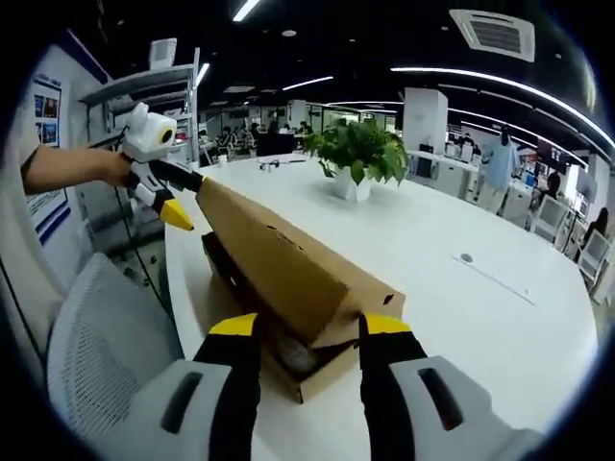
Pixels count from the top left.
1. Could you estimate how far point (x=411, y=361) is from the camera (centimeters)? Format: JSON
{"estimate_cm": 5.5}
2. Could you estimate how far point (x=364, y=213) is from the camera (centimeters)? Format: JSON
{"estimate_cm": 62.9}
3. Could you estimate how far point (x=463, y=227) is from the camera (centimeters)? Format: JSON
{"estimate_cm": 55.4}
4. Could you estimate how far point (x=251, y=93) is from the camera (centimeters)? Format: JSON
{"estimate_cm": 549.6}
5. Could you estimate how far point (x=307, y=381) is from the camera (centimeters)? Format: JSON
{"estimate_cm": 13.0}
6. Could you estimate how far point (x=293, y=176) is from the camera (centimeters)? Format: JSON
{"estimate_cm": 104.2}
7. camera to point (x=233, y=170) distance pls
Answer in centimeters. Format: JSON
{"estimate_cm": 123.2}
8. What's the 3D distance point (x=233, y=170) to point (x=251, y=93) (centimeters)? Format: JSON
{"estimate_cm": 606.2}
